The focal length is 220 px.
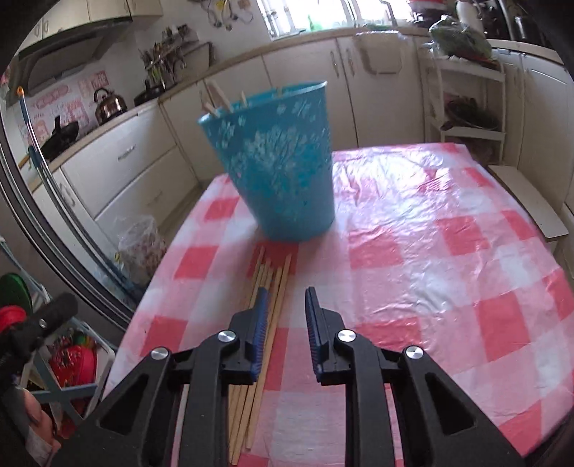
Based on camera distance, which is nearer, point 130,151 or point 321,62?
point 321,62

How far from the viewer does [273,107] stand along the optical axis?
0.474ft

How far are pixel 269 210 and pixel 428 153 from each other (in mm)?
314

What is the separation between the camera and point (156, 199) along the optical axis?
115.7cm

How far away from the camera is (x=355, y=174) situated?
330 mm

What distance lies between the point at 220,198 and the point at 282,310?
10.09 inches

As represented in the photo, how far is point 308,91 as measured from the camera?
14.7cm

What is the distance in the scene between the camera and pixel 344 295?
0.190m

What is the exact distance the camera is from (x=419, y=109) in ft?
2.601

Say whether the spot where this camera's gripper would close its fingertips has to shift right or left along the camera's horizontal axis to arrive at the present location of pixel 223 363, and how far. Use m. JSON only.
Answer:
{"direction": "left", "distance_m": 0.022}

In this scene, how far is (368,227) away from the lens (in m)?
0.243

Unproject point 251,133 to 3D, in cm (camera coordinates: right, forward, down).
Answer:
(-2.8, 15.9, -8.5)

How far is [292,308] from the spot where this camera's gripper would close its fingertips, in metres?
0.070

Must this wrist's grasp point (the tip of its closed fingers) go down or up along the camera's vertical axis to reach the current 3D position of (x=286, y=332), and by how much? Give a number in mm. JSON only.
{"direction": "down", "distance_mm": 42}

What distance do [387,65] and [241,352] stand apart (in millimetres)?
1041

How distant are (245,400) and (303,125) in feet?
0.740

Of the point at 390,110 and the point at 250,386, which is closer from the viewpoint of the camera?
the point at 250,386

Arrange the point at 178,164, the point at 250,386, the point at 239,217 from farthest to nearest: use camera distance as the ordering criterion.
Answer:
the point at 178,164 > the point at 239,217 > the point at 250,386

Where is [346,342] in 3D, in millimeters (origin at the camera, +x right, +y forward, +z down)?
(22, 74, 38)

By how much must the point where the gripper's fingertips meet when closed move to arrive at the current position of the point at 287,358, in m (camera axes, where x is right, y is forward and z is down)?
(-0.001, 0.031, 0.058)

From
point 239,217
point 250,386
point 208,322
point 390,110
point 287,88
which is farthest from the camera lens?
point 390,110

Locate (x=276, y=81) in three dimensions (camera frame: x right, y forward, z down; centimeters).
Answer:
(-5.4, 89.5, -79.2)

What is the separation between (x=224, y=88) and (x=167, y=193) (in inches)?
28.72

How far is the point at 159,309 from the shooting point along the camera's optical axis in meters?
0.227

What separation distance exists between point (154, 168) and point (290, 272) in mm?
1292

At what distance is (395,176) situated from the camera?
11.74 inches

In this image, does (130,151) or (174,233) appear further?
(174,233)
